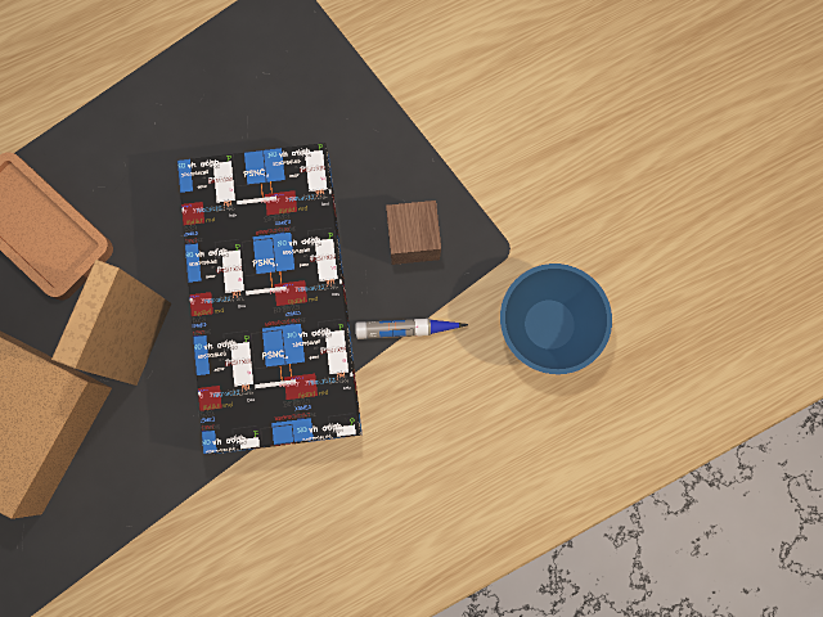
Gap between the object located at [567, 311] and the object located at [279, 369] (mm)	124 mm
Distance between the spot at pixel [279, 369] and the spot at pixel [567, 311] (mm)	248 mm
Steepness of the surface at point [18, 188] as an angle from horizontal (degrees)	0°
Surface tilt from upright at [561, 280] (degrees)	31°
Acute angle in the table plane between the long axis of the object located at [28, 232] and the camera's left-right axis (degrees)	42°
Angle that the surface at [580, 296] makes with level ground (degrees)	57°
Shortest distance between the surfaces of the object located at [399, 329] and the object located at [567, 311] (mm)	36 mm
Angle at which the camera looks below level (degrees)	80°
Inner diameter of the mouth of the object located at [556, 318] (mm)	83 mm
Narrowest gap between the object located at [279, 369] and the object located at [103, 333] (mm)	26 mm
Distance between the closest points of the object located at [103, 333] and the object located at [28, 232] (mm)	52 mm
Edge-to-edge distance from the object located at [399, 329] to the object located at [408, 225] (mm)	50 mm
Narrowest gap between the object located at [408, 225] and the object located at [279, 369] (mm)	43 mm
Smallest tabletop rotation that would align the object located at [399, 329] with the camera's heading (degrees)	84°
